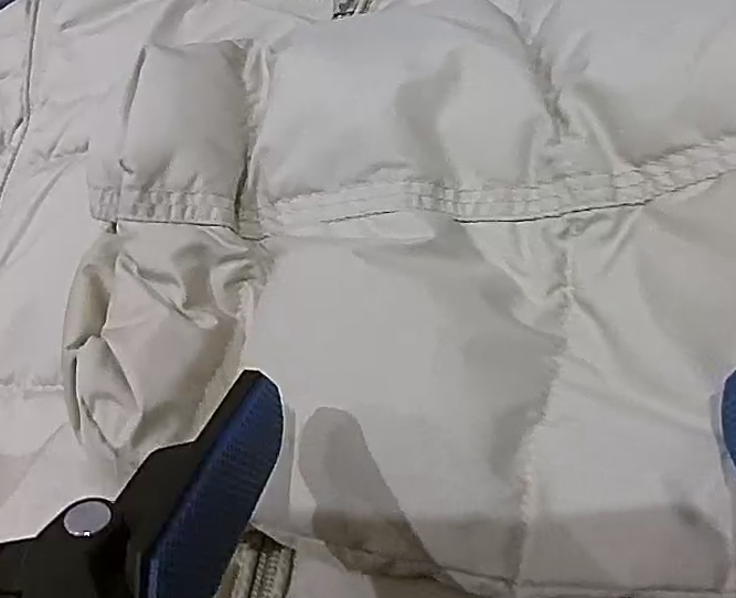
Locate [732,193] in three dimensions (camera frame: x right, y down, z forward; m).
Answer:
(0.075, -0.021, 0.125)

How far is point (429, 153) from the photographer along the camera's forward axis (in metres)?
0.17

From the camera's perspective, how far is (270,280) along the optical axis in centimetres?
16.5

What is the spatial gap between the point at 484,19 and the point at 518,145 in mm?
50

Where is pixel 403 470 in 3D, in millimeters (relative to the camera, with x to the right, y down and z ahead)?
(6, 34, 130)

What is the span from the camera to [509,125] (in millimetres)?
162

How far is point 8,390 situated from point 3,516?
0.05m

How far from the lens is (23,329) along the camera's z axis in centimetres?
22.3

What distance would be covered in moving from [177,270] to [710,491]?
0.13 m

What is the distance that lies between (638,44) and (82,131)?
0.694 feet

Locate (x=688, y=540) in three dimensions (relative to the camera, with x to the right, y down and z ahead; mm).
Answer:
(55, 46, 109)

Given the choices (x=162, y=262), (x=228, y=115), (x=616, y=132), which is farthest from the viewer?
(x=228, y=115)

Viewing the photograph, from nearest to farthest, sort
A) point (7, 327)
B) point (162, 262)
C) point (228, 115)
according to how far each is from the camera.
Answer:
point (162, 262)
point (228, 115)
point (7, 327)

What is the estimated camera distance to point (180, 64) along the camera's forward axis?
0.663 feet

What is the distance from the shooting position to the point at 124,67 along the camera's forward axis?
25.8cm

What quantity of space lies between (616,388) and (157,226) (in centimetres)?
12.4

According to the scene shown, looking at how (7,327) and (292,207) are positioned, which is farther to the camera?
(7,327)

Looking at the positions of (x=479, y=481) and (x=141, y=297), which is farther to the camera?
(x=141, y=297)

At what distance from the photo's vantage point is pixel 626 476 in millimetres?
115

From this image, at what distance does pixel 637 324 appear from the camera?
0.426ft

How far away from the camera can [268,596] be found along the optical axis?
149 millimetres

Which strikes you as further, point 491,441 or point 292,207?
point 292,207

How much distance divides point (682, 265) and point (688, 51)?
5.9cm
